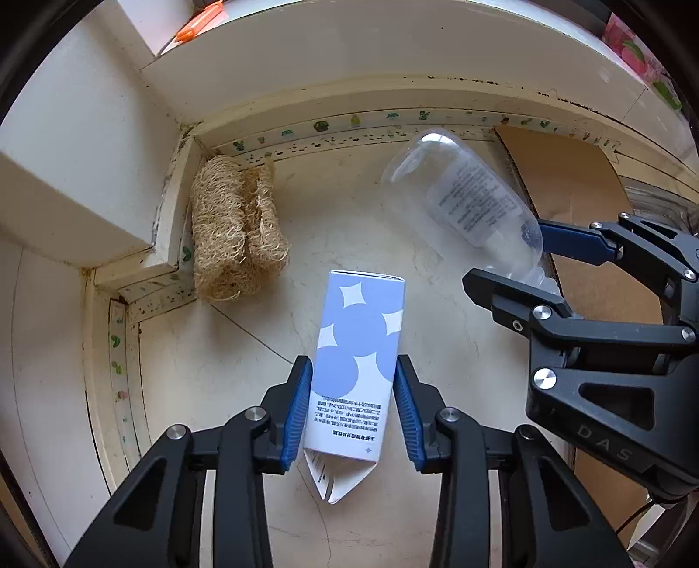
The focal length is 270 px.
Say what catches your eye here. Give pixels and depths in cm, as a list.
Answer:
- counter [245,349]: 14.0 cm
- loofah [236,236]: 10.7 cm
- blue-and-white carton [356,362]: 10.5 cm

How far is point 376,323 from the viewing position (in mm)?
109

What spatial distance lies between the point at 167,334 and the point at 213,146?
133mm

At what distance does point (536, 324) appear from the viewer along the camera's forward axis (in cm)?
8.0

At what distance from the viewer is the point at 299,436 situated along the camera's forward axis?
0.084 m

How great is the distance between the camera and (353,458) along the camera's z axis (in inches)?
3.64

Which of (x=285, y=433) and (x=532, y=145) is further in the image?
(x=532, y=145)

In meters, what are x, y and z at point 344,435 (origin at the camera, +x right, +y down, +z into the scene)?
(-0.001, 0.054, 0.096)

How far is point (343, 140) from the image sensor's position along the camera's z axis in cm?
16.1

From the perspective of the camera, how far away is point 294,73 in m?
0.124

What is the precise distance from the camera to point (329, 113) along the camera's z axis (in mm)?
154

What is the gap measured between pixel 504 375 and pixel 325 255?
119mm

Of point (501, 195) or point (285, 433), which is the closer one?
point (285, 433)

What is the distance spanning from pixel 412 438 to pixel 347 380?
0.036m

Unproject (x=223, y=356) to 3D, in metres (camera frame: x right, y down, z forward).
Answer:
(-0.071, 0.034, 0.140)

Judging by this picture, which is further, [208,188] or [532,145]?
[532,145]

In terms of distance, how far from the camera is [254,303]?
144 millimetres
